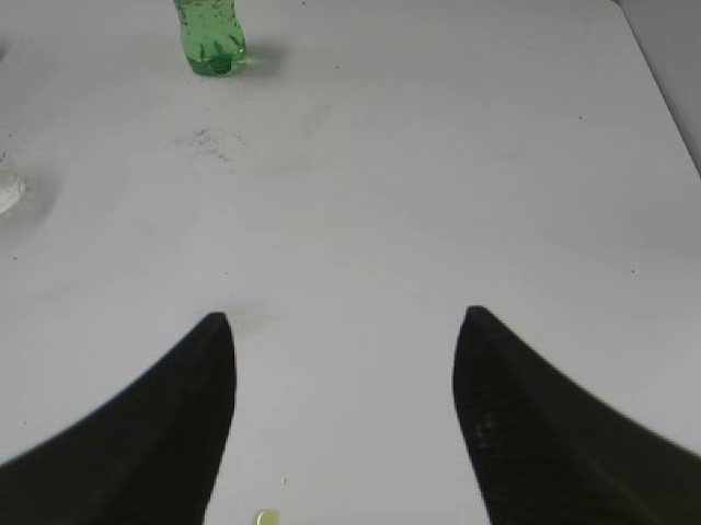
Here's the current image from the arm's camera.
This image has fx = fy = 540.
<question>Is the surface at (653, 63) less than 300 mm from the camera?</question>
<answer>no</answer>
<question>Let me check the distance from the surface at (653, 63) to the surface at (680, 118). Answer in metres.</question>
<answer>That's roughly 0.082 m.</answer>
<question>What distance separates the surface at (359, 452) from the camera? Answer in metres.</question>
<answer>The surface at (359, 452) sits about 0.318 m away.</answer>
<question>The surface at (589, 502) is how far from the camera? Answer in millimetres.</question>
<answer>I'd estimate 63 mm.</answer>
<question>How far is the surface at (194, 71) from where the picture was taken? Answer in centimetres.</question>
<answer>Around 54.0 cm.</answer>
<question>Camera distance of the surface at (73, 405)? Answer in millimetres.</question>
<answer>About 334 mm.</answer>
